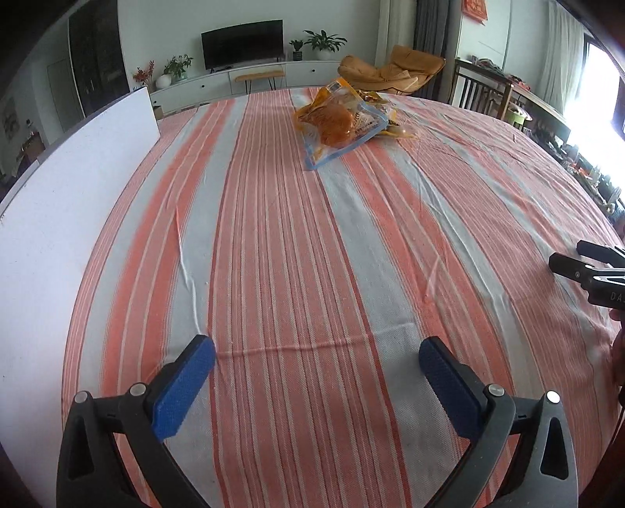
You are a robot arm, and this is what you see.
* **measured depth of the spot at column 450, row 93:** 1639 mm
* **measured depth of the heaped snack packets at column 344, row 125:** 197 mm
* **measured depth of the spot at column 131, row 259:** 150 mm
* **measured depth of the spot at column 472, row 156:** 256 mm
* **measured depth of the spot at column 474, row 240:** 162 mm
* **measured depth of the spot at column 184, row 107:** 1954 mm
